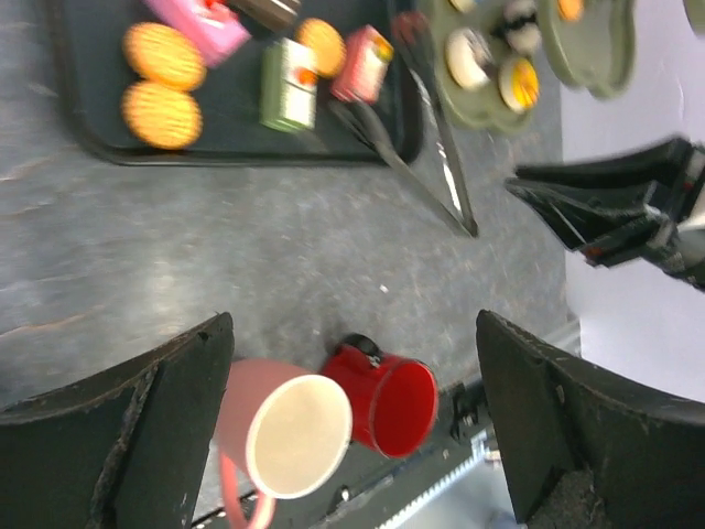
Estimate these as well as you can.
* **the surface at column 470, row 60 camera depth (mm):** 514
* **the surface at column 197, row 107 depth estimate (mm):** 334
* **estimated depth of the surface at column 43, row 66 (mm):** 270
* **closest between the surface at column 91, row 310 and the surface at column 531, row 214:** surface at column 91, row 310
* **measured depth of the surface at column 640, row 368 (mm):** 765
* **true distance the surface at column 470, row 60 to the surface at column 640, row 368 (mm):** 621
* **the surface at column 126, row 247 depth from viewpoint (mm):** 306
